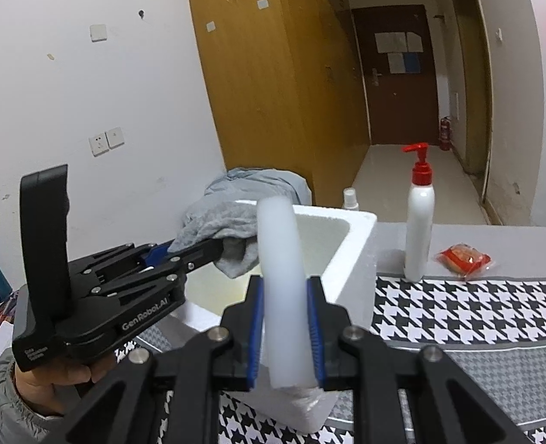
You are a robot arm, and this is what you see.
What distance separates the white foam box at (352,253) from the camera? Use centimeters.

The depth of the white foam box at (352,253) is 19.6cm.

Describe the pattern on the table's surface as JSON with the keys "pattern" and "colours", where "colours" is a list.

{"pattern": "checked", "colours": ["black", "white"]}

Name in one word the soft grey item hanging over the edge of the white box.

Cloth

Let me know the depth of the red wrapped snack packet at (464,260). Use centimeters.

The z-distance from the camera to the red wrapped snack packet at (464,260) is 32.3cm.

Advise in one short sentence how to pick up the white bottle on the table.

Grip the bottle around its body and keep it upright, without pressing the pump on top.

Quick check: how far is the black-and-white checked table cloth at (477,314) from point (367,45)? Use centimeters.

Between the black-and-white checked table cloth at (477,314) and point (367,45), the distance is 375.6cm.

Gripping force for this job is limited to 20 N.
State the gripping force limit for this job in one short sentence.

The gripping force limit is 20 N.

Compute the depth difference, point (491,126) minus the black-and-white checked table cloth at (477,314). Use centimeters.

In this image, point (491,126) is behind the black-and-white checked table cloth at (477,314) by roughly 110.1cm.

